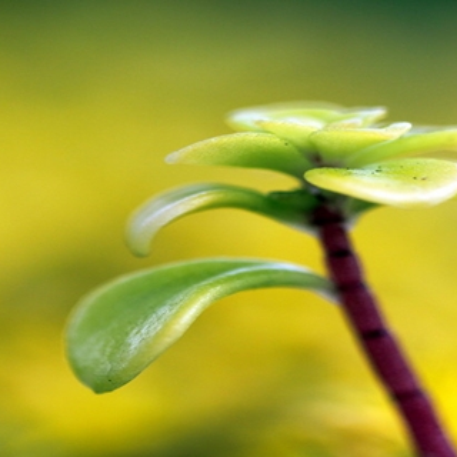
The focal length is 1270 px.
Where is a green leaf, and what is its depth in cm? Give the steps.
Pixel: (160, 313)
Edge pixels: (69, 350), (300, 267)
Size in pixels = sqrt((300 - 69)^2 + (350 - 267)^2) = 245 px
Real size ≈ 2.5 cm
Distance = focal length * real size / size in pixels = 1270 * 2.5 / 245 = 13.0 cm
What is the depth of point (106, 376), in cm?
12.1
